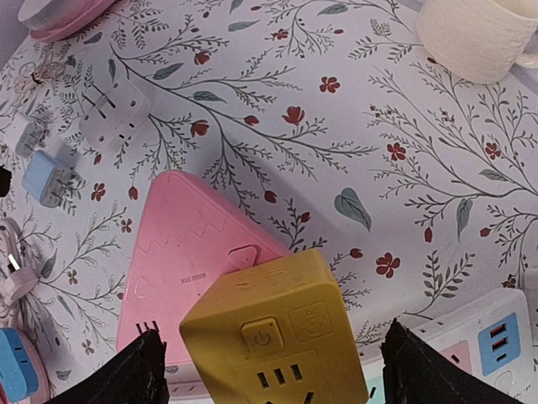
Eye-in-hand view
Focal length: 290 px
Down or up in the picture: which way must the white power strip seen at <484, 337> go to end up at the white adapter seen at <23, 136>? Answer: Up
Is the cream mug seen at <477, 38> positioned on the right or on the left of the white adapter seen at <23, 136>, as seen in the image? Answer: Right
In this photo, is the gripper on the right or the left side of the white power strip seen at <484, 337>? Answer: Left
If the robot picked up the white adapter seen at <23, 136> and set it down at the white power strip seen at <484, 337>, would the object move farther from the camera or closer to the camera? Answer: Closer
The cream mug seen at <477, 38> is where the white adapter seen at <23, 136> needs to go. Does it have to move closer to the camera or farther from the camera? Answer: Closer
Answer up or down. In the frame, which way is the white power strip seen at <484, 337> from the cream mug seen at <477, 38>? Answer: Down
